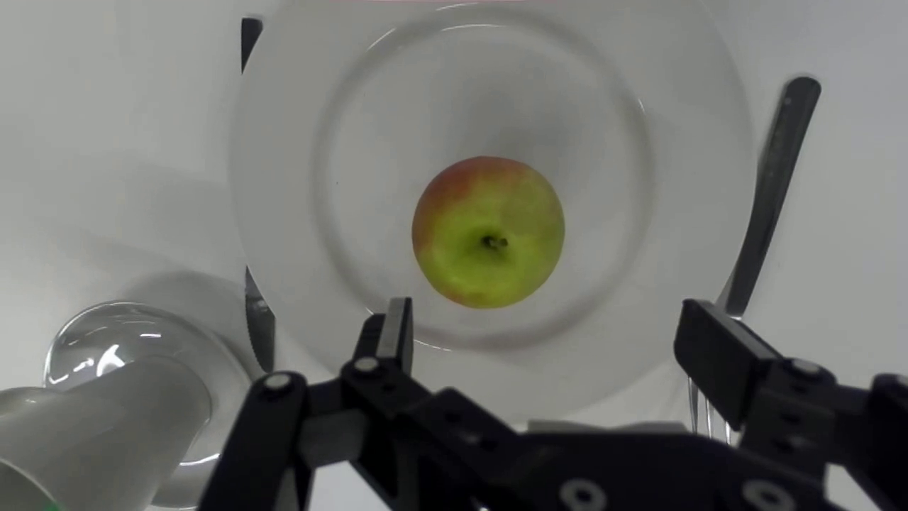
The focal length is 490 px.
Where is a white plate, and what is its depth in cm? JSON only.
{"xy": [284, 142], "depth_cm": 25.8}
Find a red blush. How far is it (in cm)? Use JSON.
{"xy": [452, 184], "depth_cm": 19.9}
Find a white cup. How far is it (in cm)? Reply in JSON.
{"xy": [120, 419], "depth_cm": 24.5}
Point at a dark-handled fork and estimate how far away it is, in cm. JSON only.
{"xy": [774, 184], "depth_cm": 24.5}
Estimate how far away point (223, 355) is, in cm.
29.6
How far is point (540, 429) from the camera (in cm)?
9.1
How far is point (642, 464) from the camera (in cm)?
7.9
